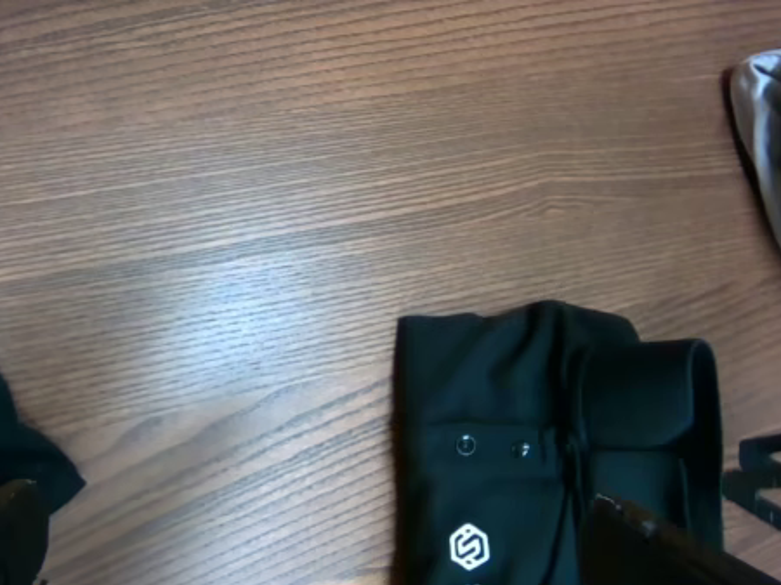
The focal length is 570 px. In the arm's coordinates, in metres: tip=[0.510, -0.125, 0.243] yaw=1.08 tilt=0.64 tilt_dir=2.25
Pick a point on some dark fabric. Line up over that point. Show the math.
Dark fabric: at (584, 407)
Where the gripper would land: (198, 422)
Error right in the image ≈ 0.221 m
Error up in the image ≈ 0.010 m
Image right, in the arm's axes = (cos(yaw), sin(yaw)) = (cos(1.08), sin(1.08)) = (0.471, 0.882)
Image up, in the arm's axes = (-sin(yaw), cos(yaw)) = (-0.882, 0.471)
Move = error right · image right + error up · image up = 0.221 · (0.471, 0.882) + 0.010 · (-0.882, 0.471) = (0.095, 0.200) m
Target = tip + move = (0.510, -0.125) + (0.095, 0.200) = (0.605, 0.075) m
Distance to move = √(0.095² + 0.200²) = 0.221 m
Lined up before moving (within 0.02 m)? 0.221 ≥ 0.02, so no
